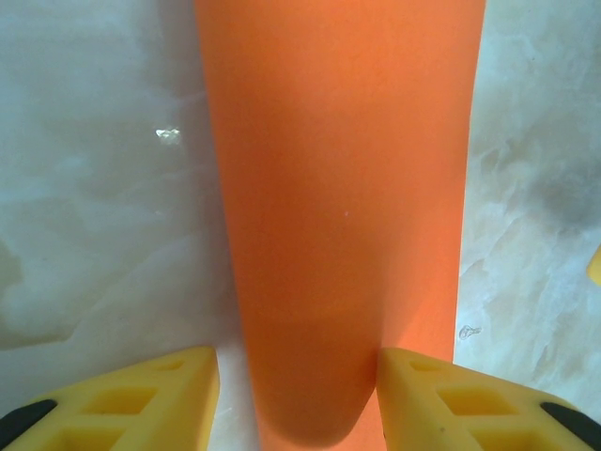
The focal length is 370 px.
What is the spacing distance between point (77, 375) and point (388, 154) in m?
0.090

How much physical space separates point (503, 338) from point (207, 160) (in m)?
0.154

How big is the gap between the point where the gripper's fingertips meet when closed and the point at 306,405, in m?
0.014

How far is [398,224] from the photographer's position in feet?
0.348

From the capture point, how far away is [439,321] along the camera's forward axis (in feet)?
0.440

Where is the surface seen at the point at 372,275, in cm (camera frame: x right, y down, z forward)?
(2.2, 1.3, 10.2)

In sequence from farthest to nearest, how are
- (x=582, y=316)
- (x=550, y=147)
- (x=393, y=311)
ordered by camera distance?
(x=582, y=316)
(x=550, y=147)
(x=393, y=311)

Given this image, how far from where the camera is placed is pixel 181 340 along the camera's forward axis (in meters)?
0.088

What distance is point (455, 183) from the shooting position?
0.392 feet

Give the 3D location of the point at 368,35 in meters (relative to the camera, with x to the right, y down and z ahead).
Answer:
(0.017, -0.044, 0.084)

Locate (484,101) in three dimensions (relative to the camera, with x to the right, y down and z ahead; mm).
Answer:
(61, -41, 117)

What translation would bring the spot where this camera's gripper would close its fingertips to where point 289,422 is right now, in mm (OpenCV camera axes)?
(-2, 18, 6)

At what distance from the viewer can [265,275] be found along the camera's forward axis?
8.8 cm

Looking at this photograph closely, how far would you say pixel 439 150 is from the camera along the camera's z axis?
0.110 m

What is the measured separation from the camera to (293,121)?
0.080 metres

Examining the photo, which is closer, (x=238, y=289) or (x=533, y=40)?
(x=238, y=289)

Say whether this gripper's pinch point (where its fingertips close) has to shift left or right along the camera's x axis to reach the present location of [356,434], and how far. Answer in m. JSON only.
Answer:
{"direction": "right", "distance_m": 0.018}

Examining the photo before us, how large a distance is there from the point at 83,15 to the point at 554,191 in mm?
171

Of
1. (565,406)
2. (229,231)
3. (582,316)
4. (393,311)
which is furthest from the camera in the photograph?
(582,316)

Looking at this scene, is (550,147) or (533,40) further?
(550,147)

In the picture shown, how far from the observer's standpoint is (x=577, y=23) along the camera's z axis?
131mm

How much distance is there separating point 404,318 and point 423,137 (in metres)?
0.056

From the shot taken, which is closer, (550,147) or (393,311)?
(393,311)

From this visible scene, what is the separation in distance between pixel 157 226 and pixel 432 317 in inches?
3.91

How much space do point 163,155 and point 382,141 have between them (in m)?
0.054

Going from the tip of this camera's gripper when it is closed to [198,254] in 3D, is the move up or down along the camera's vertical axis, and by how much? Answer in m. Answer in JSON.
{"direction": "up", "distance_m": 0.028}

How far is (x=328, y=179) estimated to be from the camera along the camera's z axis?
88mm
